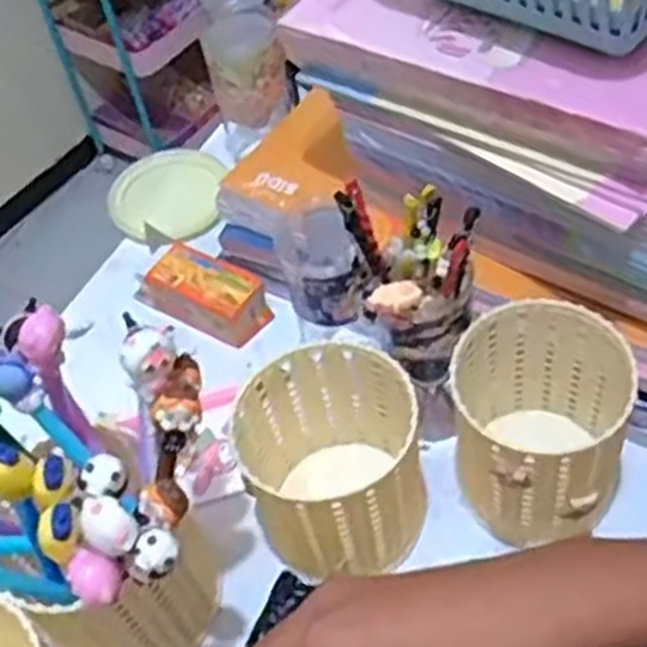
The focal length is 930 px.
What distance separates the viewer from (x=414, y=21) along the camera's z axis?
0.454 metres

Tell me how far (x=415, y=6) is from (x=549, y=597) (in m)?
0.289

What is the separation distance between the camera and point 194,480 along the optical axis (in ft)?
1.724

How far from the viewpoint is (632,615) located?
0.365 m

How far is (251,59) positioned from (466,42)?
18.0cm

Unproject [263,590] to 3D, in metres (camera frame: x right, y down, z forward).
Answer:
(-0.029, 0.134, 0.482)

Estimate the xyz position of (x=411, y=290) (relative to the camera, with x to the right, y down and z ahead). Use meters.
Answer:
(0.042, -0.016, 0.430)

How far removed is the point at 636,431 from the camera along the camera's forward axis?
1.621 feet

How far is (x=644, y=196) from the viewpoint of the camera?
40.3 centimetres

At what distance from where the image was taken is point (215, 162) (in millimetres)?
669

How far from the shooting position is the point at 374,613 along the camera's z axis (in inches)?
14.74

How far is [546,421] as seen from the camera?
1.683 feet

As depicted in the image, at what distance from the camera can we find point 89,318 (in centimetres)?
60.2

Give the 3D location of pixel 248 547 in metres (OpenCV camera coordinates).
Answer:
(-0.038, 0.116, 0.496)
